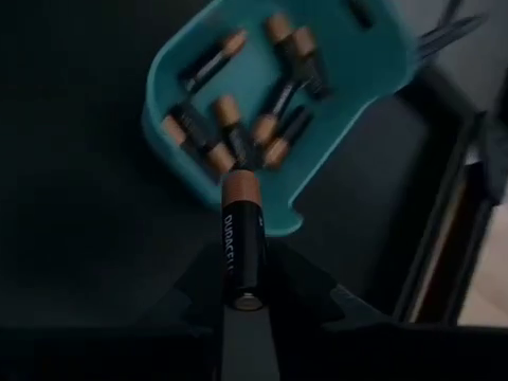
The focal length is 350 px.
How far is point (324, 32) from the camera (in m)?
0.230
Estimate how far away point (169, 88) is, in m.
0.200
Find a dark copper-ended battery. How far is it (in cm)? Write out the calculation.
Pixel: (243, 241)
Endpoints: (222, 240), (265, 240)
Size in the image = 265 − 222 = 43 px
True size ≈ 1.2 cm
Distance = focal length × true size ÷ size in the image = 350 × 1.2 ÷ 43 = 9.8 cm
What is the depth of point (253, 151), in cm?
21.5
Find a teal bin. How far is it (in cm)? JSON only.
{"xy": [368, 54], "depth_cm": 22.1}
